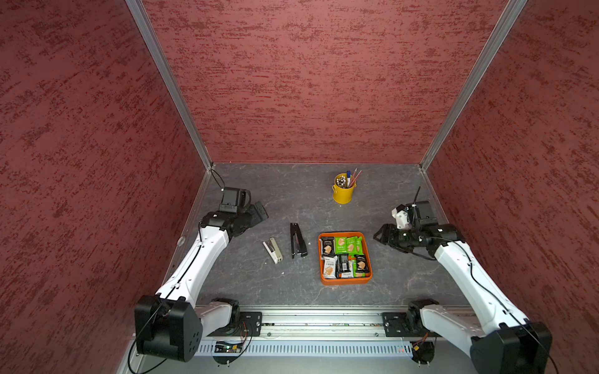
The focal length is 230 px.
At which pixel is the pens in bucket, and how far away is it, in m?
(348, 180), 1.040 m
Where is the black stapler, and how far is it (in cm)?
(298, 247), 90.8 cm
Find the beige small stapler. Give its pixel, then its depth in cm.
(275, 253), 88.9 cm
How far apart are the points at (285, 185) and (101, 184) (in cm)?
69.6
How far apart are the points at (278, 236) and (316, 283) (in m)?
0.246
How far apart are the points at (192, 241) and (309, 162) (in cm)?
69.9
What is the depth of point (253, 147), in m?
1.194
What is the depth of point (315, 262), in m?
0.899
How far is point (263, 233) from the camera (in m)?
0.973
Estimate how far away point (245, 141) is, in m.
1.160
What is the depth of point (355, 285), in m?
0.837
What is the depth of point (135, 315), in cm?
39.3
